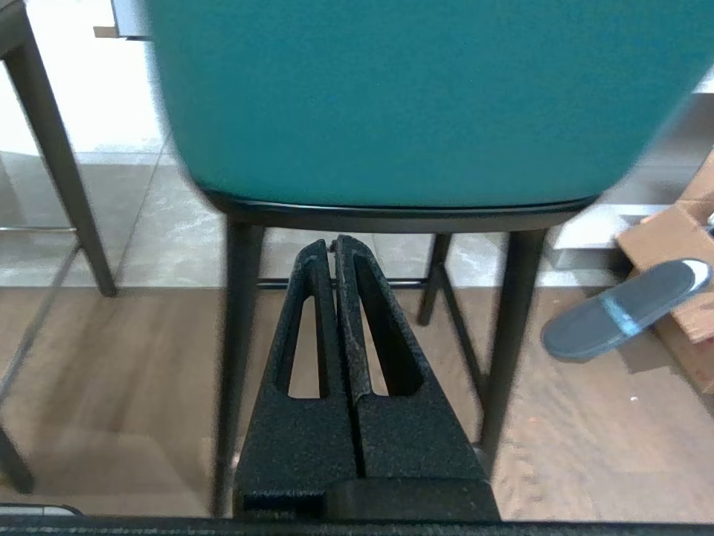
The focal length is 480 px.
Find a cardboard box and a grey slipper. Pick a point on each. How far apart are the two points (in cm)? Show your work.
Cardboard box: at (705, 298), depth ≈ 81.5 cm
Grey slipper: at (623, 309), depth ≈ 87.4 cm
Difference across the image ≈ 10.4 cm
Depth difference = 87.4 - 81.5 = 5.9 cm
Straight-line distance = √(difference across the image² + depth difference²) = √(10.4² + 5.9²) = 12.0 cm
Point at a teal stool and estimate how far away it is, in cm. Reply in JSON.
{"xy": [415, 97], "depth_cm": 26.9}
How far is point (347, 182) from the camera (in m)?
0.320
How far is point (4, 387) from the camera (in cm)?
83.1
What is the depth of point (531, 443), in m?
0.801
